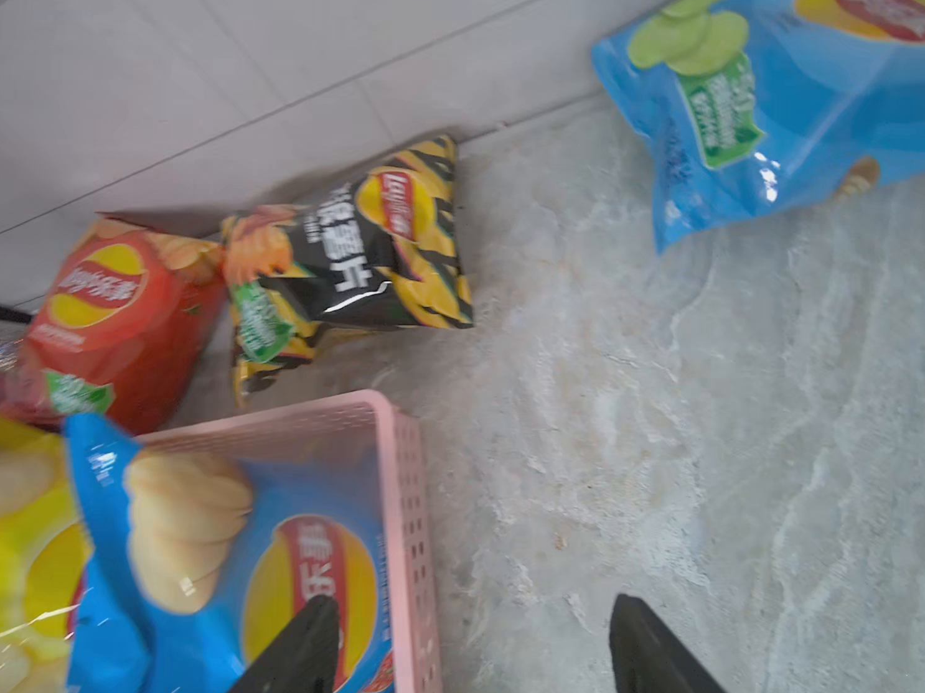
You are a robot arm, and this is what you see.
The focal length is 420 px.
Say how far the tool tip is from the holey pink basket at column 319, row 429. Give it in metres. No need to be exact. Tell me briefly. About 0.24 metres straight-line.
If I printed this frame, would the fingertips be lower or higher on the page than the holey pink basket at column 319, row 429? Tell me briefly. The fingertips are lower in the frame.
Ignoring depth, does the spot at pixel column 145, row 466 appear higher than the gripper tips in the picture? Yes.
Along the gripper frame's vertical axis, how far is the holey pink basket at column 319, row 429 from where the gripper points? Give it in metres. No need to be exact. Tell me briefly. It's 0.08 metres down.
